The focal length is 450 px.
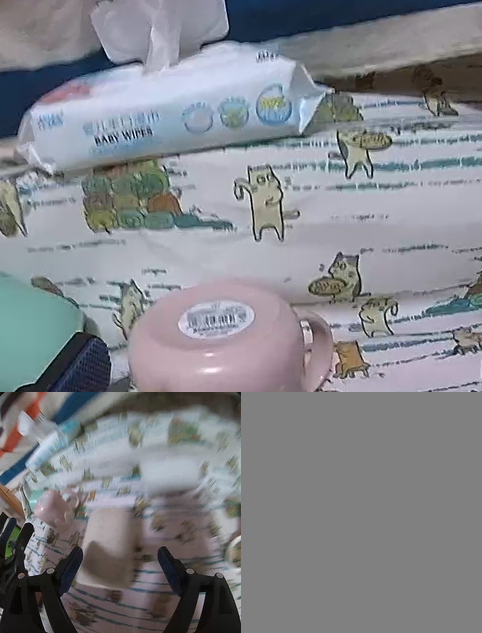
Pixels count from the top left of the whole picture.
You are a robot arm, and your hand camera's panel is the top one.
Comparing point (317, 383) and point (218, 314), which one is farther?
point (317, 383)

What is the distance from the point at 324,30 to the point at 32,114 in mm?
241

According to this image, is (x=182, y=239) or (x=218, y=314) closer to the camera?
(x=218, y=314)

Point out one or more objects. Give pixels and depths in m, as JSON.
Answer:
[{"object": "pink cup", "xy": [228, 376], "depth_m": 0.166}]

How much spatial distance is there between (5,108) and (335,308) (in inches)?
12.62

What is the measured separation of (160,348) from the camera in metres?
0.178

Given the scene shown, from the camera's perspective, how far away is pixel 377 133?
0.992ft

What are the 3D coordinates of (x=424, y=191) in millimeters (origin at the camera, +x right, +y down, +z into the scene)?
(127, -4, 293)

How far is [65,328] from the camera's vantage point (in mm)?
292

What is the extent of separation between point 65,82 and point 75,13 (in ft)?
0.199

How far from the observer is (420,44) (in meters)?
0.339

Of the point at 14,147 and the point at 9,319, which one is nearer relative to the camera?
the point at 9,319

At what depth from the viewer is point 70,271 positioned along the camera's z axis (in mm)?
328

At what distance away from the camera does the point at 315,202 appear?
0.297 m

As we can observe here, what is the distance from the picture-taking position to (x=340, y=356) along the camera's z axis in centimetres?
29.1

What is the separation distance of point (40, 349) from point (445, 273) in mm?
300

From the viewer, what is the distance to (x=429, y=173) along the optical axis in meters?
0.293

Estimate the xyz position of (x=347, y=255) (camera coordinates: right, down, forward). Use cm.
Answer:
(7.3, 4.1, 30.1)
